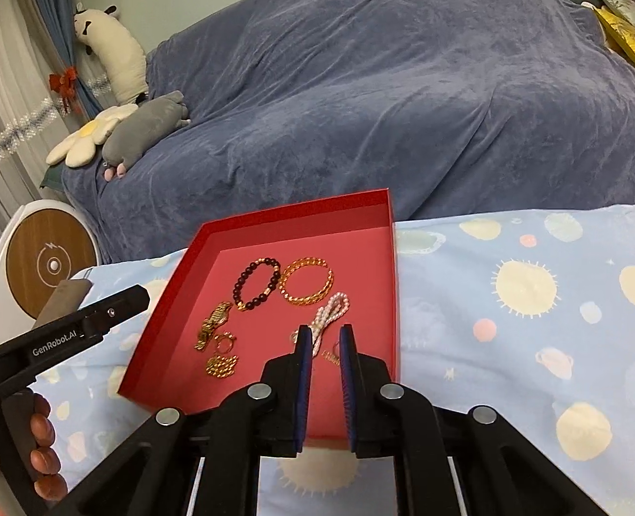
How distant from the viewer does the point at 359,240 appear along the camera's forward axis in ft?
1.085

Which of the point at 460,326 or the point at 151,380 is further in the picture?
the point at 151,380

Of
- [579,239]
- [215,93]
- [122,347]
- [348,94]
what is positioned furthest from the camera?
[215,93]

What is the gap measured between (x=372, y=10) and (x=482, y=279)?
1.064 meters

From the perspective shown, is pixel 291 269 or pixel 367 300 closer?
pixel 367 300

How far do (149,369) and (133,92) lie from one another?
1741mm

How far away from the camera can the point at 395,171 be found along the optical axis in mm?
686

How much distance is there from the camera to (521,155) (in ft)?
1.890

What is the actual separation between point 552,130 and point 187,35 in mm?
1556

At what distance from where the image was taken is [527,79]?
56.0cm

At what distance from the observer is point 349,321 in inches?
10.34

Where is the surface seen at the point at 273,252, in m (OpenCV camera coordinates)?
(-0.053, -0.007, 0.363)

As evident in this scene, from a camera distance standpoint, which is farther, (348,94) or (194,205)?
(194,205)

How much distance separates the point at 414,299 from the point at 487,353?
0.083 meters

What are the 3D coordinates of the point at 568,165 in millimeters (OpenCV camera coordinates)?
(633, -233, 537)

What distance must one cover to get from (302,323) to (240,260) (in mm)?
139

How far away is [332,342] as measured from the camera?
0.826 feet

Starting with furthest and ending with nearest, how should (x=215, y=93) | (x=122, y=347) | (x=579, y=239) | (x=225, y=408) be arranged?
1. (x=215, y=93)
2. (x=122, y=347)
3. (x=579, y=239)
4. (x=225, y=408)

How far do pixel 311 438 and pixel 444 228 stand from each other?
0.249 m

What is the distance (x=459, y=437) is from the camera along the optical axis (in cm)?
6.2

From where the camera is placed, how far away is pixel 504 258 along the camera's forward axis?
10.06 inches

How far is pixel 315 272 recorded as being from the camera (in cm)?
31.8

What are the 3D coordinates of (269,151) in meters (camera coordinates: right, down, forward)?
(-0.125, -0.277, 0.744)
